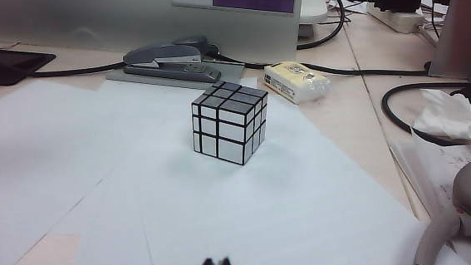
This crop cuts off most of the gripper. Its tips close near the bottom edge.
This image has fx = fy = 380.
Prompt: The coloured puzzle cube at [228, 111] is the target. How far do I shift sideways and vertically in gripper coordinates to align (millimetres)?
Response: left by 17 mm and down by 97 mm

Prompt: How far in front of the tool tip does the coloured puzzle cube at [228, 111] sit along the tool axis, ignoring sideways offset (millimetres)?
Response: 238 mm

